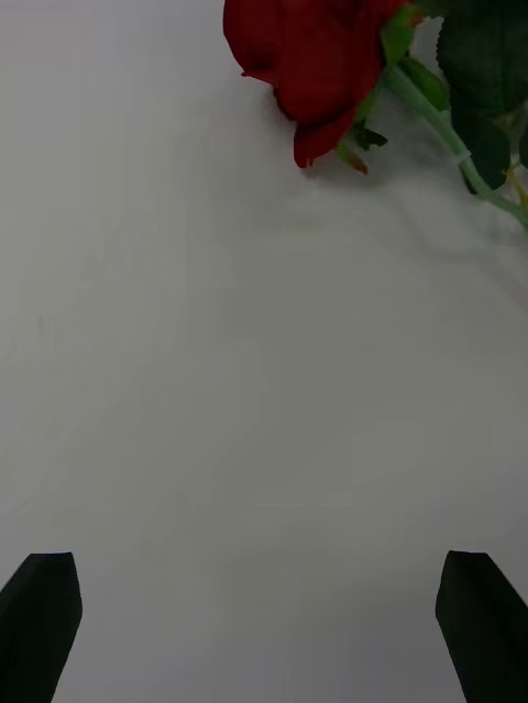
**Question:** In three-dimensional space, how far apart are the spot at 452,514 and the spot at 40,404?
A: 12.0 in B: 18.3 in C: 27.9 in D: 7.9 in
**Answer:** D

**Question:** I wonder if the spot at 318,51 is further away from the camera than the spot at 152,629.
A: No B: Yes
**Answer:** A

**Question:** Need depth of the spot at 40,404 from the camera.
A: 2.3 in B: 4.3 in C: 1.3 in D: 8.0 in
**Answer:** D

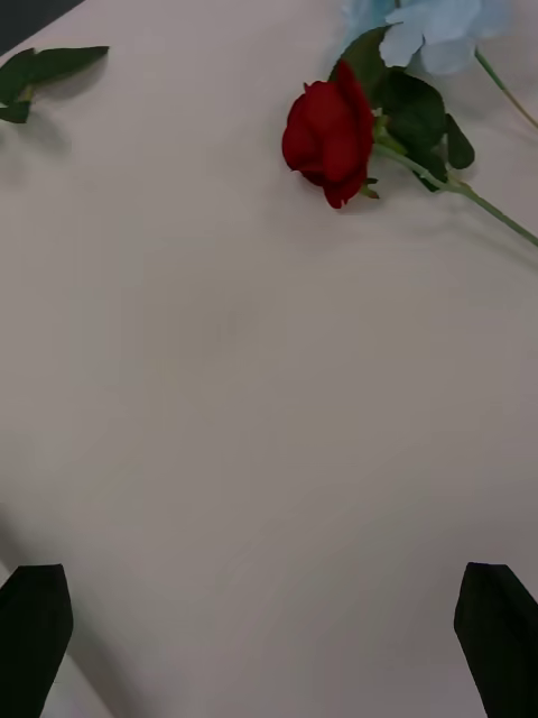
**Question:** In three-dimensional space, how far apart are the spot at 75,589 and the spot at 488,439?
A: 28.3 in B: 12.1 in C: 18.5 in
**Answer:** B

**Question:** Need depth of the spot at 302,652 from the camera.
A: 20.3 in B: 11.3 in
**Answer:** B

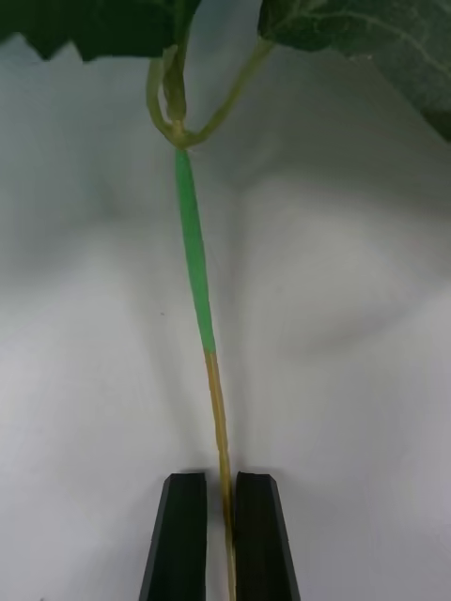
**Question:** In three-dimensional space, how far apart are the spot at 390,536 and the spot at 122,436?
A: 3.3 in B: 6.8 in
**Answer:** A

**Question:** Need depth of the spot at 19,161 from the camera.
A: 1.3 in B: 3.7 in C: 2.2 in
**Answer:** B

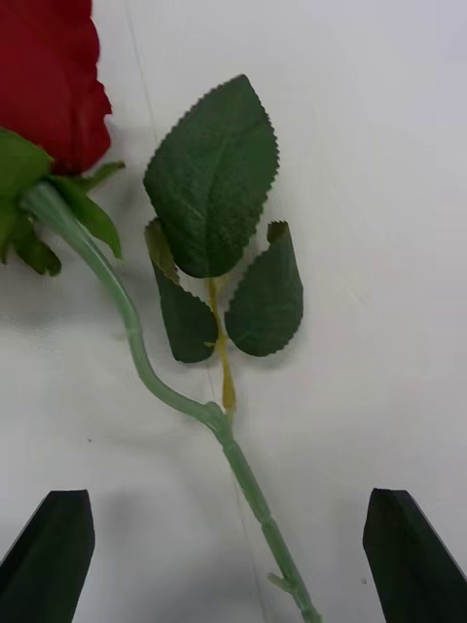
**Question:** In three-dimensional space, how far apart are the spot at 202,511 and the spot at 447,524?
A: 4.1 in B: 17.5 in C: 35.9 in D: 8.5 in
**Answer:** A

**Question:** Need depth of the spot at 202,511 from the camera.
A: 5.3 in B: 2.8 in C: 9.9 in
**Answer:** A

